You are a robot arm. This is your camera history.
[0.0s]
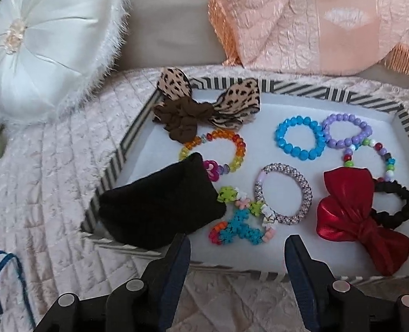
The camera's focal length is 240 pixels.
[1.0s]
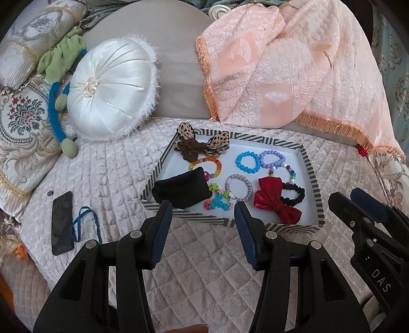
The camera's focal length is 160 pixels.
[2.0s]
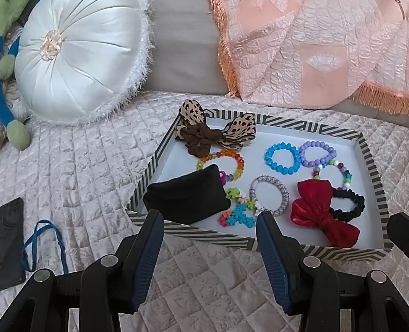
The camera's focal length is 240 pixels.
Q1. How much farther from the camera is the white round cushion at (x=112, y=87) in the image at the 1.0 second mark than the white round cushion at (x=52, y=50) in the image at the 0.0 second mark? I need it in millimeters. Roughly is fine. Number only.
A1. 59

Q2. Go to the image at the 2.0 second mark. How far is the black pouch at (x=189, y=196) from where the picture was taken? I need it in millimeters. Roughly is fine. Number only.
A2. 273

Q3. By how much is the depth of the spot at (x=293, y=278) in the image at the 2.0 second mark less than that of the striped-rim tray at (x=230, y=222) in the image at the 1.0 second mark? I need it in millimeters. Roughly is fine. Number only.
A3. 160

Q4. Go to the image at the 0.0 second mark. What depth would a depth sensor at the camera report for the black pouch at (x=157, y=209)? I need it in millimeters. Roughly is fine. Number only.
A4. 181

